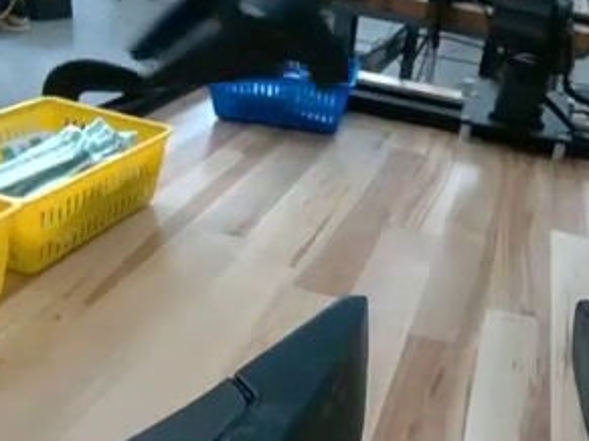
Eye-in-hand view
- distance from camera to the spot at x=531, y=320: 41.2 centimeters
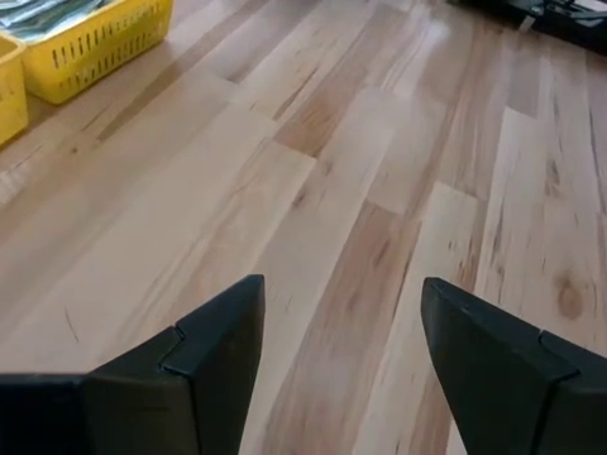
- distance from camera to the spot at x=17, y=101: 25.2 centimeters
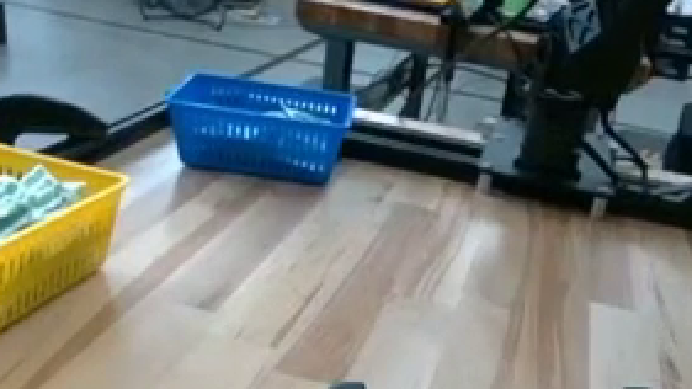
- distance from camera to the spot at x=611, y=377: 45.1 centimeters
